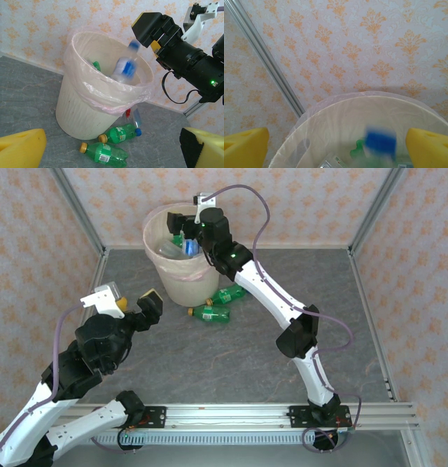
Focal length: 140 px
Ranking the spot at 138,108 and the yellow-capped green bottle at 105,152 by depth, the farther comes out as the spot at 138,108.
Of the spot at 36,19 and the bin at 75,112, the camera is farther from the spot at 36,19.
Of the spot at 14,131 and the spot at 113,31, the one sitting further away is the spot at 113,31.
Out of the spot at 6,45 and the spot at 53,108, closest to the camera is the spot at 53,108.
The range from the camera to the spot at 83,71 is 30.2 centimetres.
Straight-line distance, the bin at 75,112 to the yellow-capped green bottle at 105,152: 16.0 centimetres.
